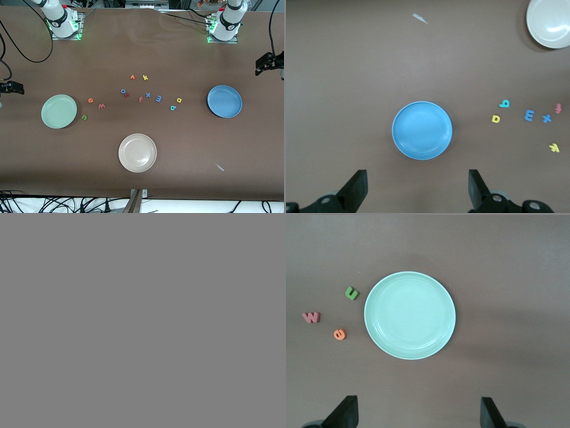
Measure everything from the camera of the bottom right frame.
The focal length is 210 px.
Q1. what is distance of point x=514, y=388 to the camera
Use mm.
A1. 517

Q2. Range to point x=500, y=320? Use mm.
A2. 473

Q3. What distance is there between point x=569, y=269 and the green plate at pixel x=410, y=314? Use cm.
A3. 35.6

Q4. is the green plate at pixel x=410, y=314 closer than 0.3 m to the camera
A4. nope

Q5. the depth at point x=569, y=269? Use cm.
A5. 43.4

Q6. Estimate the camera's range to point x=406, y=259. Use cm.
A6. 44.9

